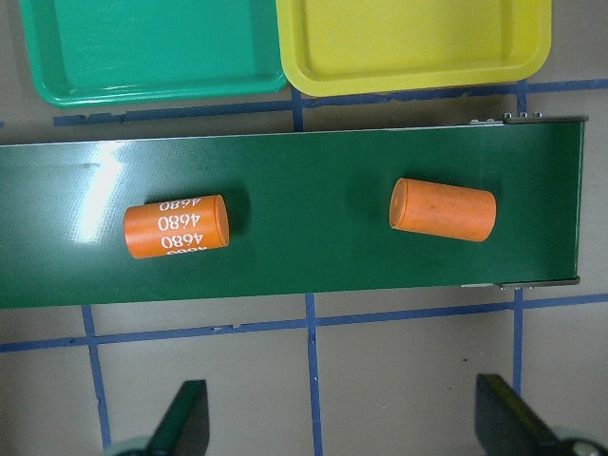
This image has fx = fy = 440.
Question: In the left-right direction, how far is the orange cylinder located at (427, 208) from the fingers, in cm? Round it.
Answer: right: 9

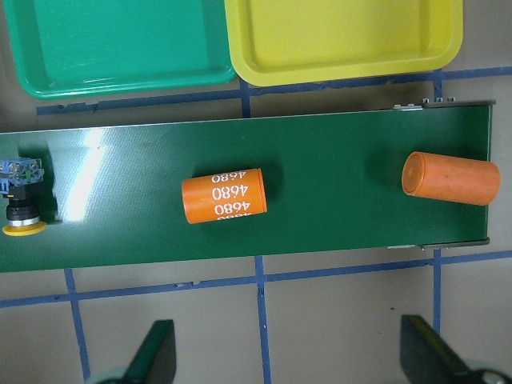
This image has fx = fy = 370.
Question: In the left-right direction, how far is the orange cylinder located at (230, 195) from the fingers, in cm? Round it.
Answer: left: 4

